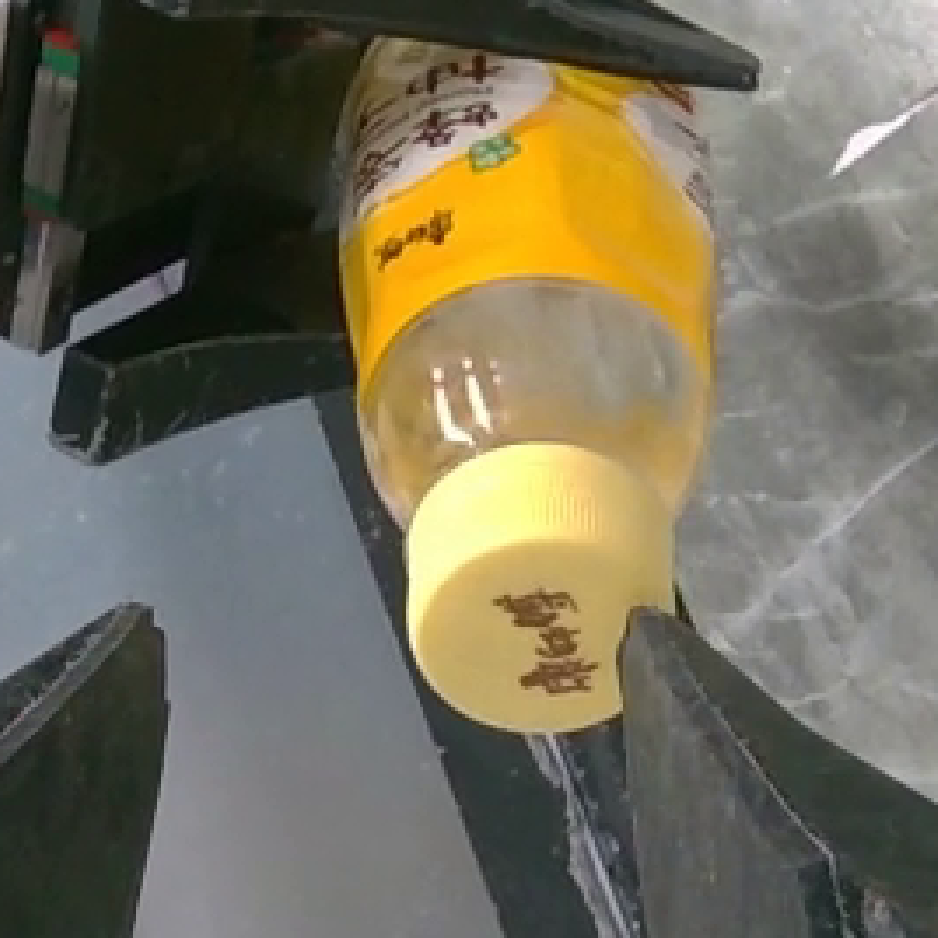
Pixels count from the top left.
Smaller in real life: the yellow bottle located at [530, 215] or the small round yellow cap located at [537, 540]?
small round yellow cap
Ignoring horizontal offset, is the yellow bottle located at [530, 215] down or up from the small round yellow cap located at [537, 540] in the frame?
up
